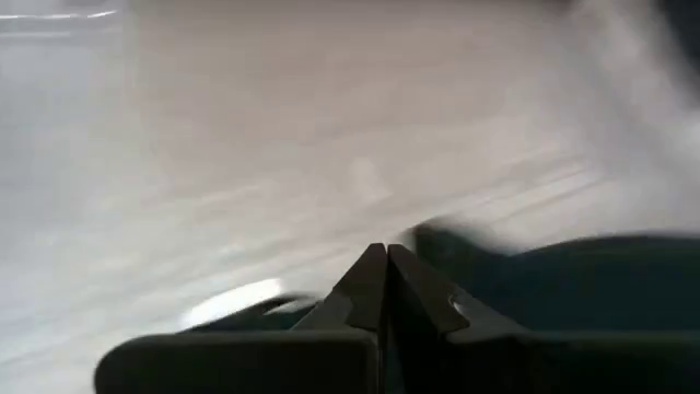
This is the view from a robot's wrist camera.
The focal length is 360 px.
The distance between the lens and the surface at (415,264) is 9 centimetres.
The distance between the lens and the surface at (473,285) is 20 centimetres.
The distance between the lens and the surface at (510,242) is 22 centimetres.
The distance between the lens and the surface at (221,378) is 4 centimetres.
The distance between the lens and the surface at (354,309) is 7 centimetres.
